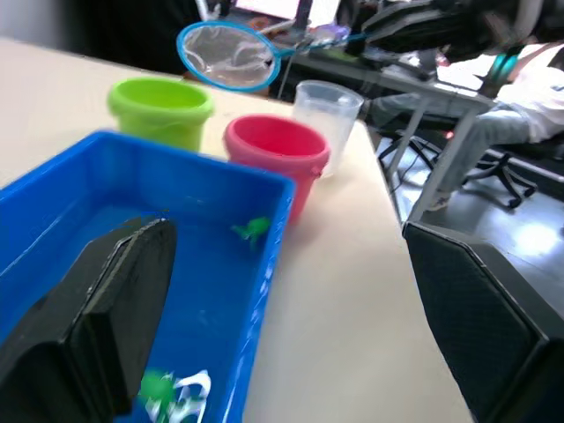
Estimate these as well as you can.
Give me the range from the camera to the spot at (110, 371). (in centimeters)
6.0 cm
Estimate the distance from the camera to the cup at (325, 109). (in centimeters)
42.3 cm
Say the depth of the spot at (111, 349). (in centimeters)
5.9 cm
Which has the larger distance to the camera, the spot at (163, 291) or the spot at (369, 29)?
the spot at (369, 29)
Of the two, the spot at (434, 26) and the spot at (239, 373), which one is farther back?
the spot at (434, 26)
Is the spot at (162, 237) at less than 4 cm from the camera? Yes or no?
no
